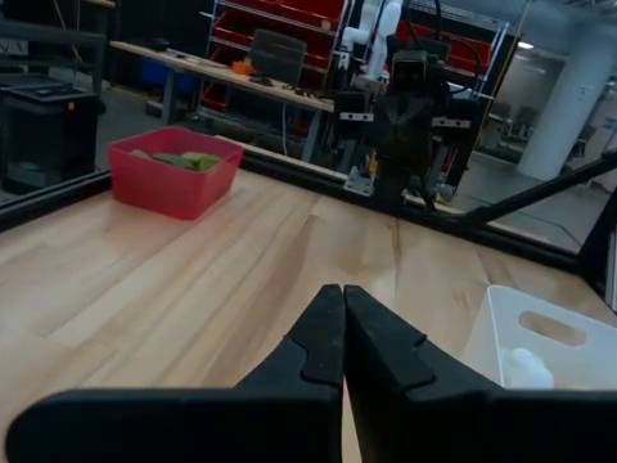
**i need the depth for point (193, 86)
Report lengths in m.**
3.581 meters

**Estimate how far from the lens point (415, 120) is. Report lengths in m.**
0.521 meters

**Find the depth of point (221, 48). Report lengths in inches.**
145.9 inches

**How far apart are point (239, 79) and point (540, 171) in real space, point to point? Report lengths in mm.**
3666 millimeters

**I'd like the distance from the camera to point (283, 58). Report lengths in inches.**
133.0 inches

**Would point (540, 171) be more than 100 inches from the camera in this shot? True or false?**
true

